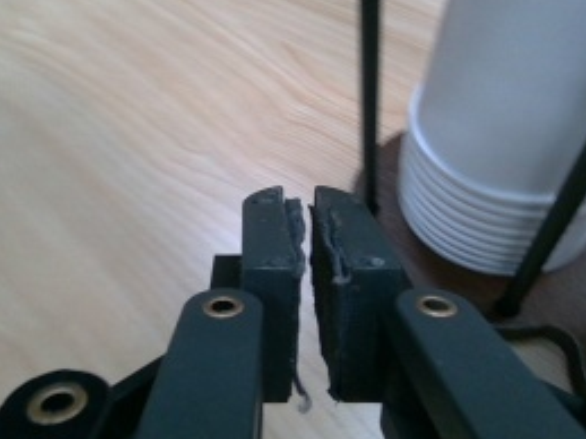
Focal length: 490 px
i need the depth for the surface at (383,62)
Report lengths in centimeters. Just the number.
28.8
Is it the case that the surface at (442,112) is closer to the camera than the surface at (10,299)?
Yes.
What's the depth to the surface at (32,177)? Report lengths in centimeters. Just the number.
25.6
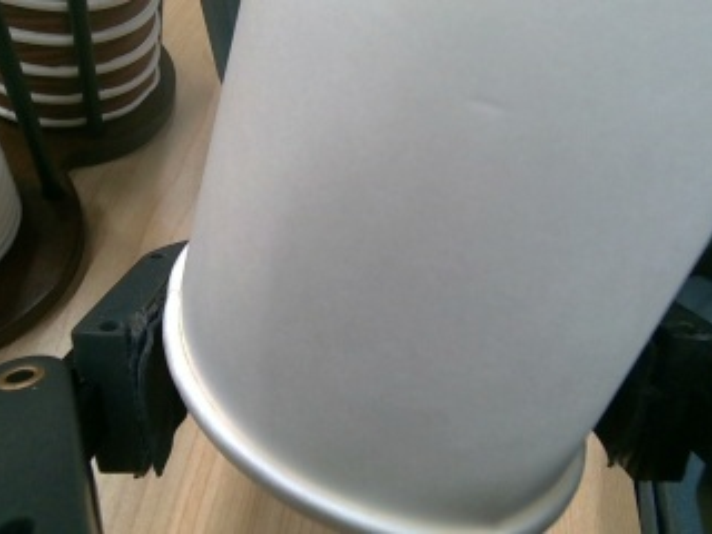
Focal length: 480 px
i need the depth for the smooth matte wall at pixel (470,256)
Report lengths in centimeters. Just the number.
5.2
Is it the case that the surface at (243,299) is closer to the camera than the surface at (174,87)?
Yes.
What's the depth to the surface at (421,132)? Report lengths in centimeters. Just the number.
4.8
